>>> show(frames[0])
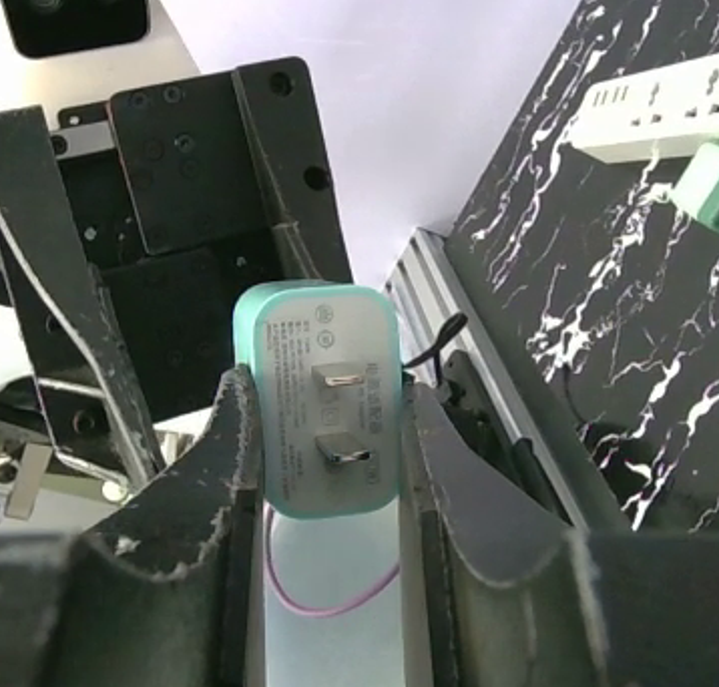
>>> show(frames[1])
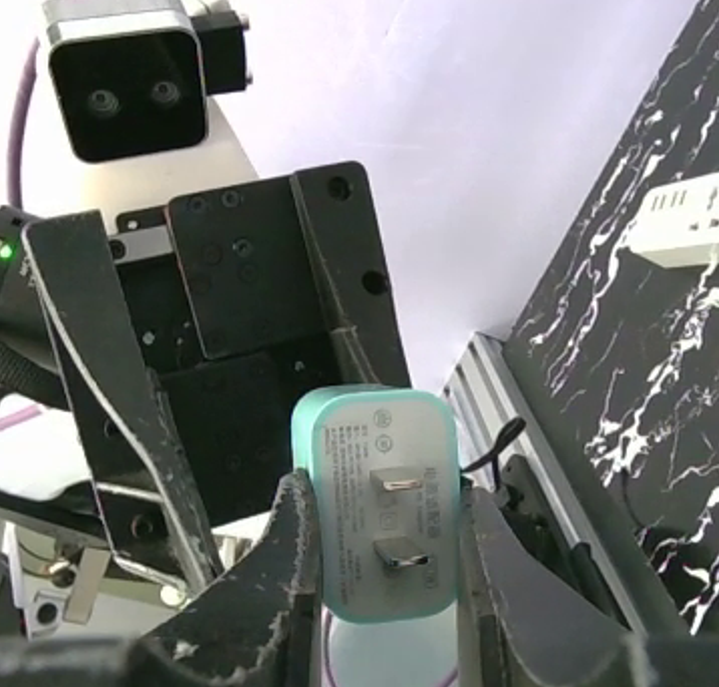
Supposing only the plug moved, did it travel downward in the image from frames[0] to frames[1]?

yes

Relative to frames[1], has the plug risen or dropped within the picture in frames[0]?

risen

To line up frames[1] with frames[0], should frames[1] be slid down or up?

up

